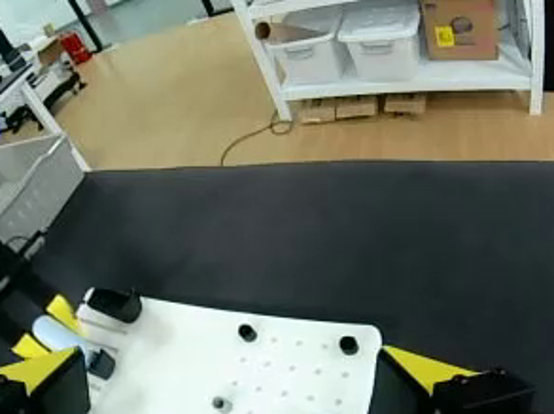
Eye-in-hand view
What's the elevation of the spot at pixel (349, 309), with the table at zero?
about 0.0 cm

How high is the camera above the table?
about 27.1 cm

